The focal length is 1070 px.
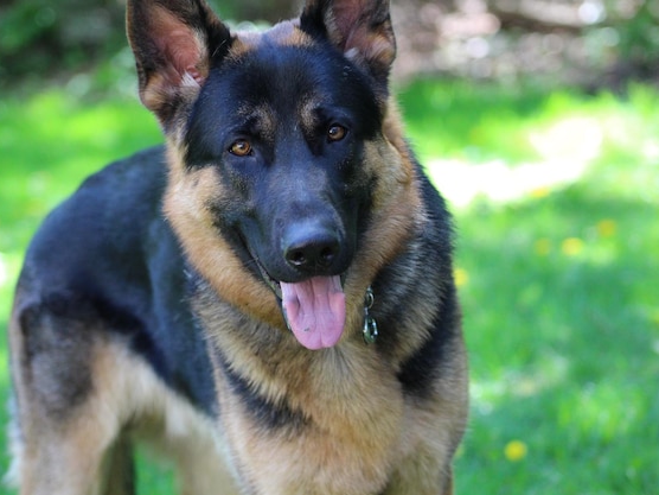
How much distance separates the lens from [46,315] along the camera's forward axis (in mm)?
4645

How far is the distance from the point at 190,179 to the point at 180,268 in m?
0.65

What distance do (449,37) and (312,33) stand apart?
8553 millimetres

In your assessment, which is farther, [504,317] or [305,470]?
[504,317]

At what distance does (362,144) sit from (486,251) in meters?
3.57

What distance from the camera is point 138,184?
4.74 metres

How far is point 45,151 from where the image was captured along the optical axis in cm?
1045

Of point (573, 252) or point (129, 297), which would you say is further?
point (573, 252)

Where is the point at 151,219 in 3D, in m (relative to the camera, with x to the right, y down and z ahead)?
(-0.77, -0.12, 4.61)

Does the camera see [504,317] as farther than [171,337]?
Yes

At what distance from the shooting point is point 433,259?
3985 mm

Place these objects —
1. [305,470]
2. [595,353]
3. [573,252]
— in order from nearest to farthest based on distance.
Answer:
[305,470]
[595,353]
[573,252]

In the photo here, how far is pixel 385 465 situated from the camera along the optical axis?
3.76 metres

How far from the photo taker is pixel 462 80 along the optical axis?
11143 mm

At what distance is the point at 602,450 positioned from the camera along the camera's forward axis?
502 centimetres

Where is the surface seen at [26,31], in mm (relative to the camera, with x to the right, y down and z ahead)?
(-3685, -2625, 12956)

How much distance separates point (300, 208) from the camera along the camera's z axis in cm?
339

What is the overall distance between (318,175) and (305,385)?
0.82 m

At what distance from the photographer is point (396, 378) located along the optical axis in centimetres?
387

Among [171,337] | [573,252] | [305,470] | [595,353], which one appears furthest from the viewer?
[573,252]

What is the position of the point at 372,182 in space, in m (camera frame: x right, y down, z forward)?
(0.15, -0.22, 3.68)

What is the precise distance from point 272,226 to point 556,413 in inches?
95.4

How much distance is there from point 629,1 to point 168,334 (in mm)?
8005
